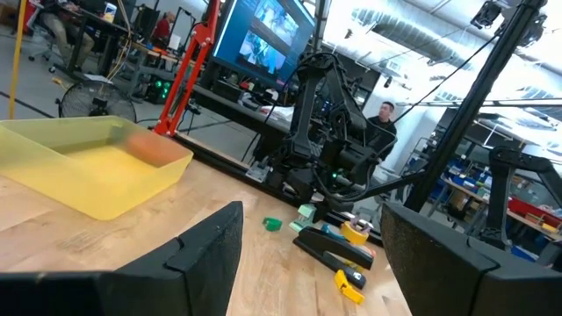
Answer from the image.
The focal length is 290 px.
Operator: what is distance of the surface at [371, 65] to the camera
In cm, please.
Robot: ~487 cm
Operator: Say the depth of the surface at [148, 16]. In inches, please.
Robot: ~164 in
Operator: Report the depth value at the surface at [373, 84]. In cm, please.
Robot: ~493 cm
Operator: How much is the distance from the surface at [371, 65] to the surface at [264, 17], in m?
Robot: ~4.18 m
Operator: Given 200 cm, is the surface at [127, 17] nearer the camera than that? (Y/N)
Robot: N
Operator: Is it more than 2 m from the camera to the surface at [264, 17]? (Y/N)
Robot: N
